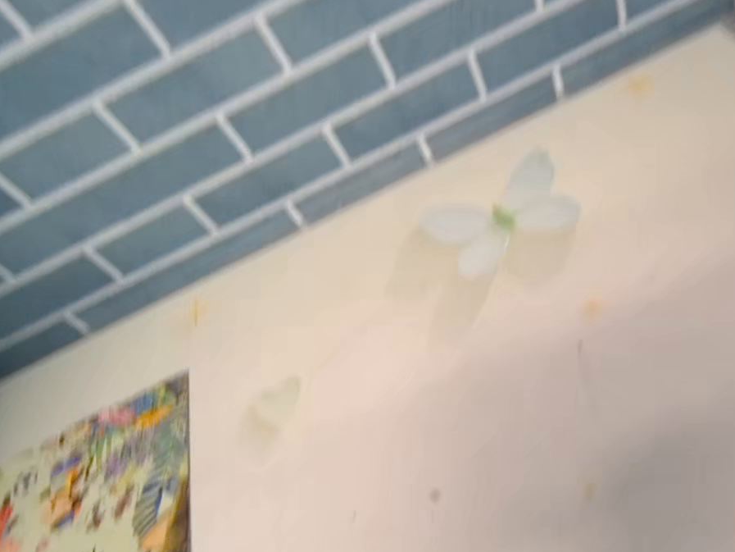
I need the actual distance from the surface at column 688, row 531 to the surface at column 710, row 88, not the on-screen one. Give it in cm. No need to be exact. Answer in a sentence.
A straight line from the surface at column 688, row 531 to the surface at column 710, row 88 would be 32 centimeters long.

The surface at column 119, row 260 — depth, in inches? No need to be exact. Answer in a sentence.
The range from the camera to the surface at column 119, row 260 is 21 inches.

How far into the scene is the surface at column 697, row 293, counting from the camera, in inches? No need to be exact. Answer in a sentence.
The z-distance from the camera to the surface at column 697, row 293 is 11 inches.

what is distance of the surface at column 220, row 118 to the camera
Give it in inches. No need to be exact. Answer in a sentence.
Looking through the camera, the surface at column 220, row 118 is about 18 inches away.

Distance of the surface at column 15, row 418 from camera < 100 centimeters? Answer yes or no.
yes

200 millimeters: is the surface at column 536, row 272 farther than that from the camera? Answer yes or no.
yes

